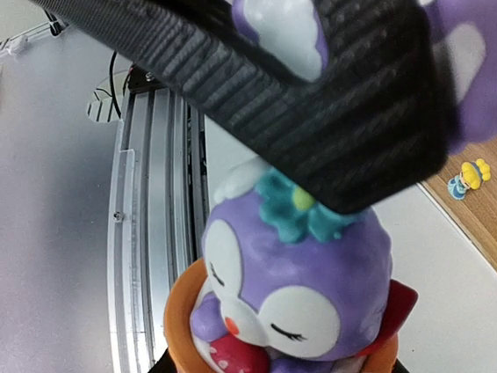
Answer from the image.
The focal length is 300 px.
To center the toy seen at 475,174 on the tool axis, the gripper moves 20.2 centimetres to the right and 3.6 centimetres down.
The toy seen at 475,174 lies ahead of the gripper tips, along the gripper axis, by 16.1 centimetres.
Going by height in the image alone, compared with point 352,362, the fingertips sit higher.
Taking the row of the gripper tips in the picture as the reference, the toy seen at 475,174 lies above it.
